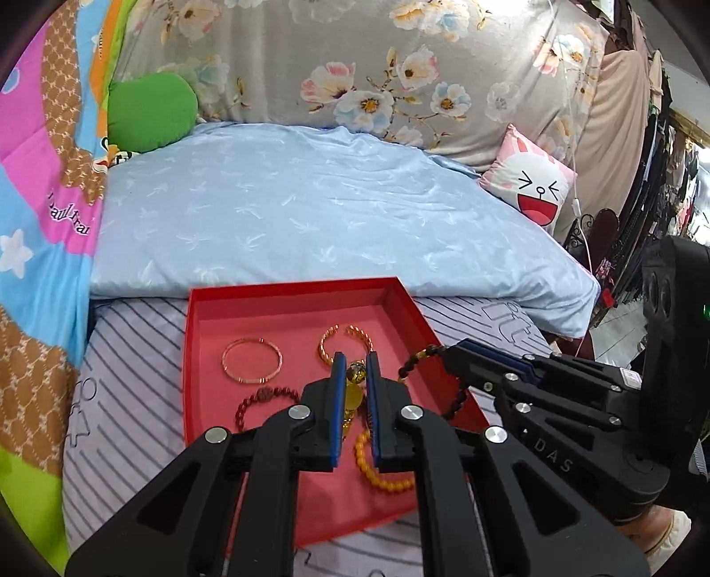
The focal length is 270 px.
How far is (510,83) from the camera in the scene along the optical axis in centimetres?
74.4

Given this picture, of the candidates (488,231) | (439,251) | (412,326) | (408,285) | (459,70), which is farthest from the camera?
(459,70)

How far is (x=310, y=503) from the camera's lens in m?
0.17

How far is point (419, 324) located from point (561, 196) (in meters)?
1.02

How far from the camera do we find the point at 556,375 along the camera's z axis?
122 mm

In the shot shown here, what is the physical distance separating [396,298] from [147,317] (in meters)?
0.30

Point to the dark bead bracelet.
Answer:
[425,355]

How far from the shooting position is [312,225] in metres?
0.40

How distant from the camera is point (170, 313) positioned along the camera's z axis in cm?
26.3

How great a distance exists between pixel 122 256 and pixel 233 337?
0.19 m

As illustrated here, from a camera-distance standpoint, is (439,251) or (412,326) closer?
(412,326)

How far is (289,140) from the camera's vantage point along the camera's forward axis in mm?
736

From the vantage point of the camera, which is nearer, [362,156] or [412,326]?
[412,326]

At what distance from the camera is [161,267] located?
25.9cm

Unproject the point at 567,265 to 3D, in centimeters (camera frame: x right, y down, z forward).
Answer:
(63.7, -6.9, 63.8)

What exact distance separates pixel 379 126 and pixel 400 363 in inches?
37.47

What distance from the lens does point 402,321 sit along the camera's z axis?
0.32 meters

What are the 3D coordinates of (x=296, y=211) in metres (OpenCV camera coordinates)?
(-0.095, -0.124, 0.422)
